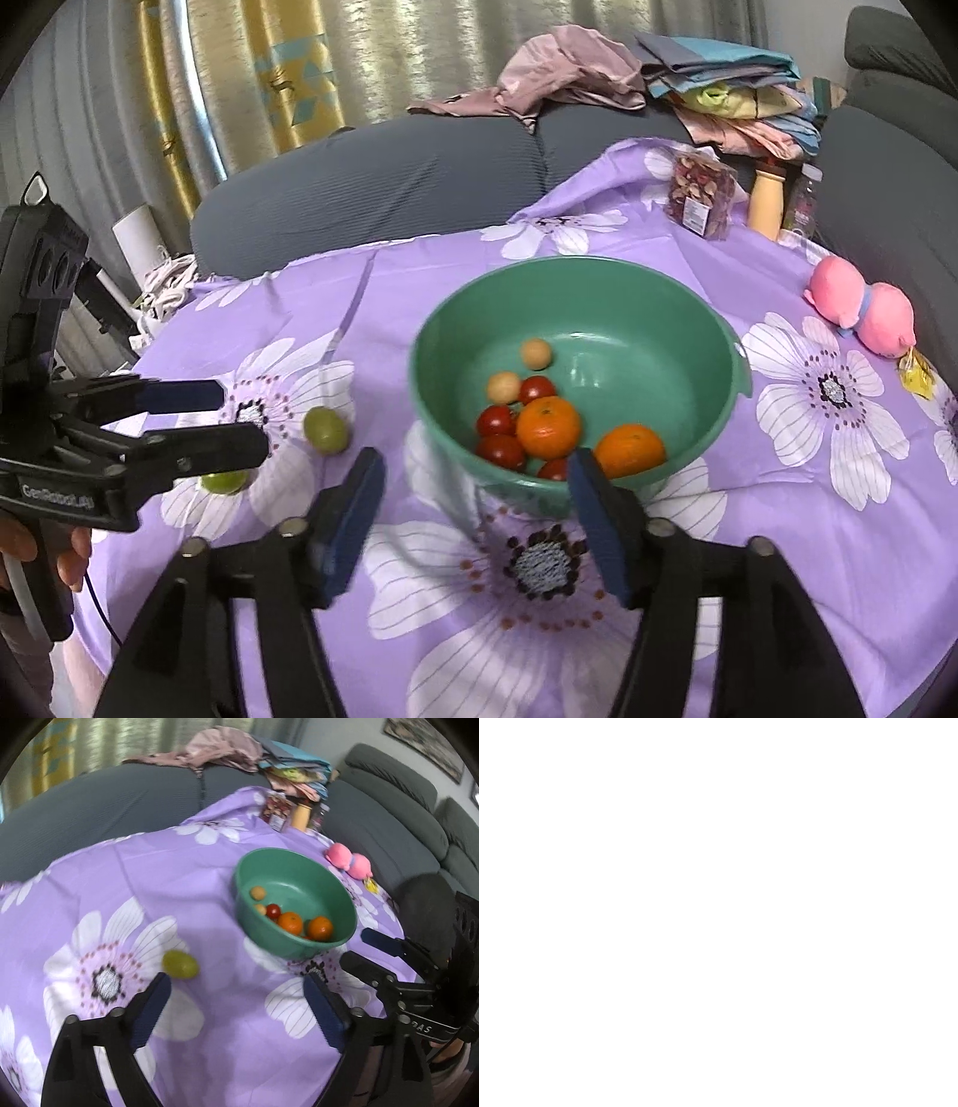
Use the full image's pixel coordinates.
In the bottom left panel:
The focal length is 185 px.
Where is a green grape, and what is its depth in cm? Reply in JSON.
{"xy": [180, 964], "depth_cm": 20.4}
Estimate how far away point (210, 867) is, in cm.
34.0
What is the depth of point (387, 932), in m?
0.405
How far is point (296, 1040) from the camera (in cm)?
17.9
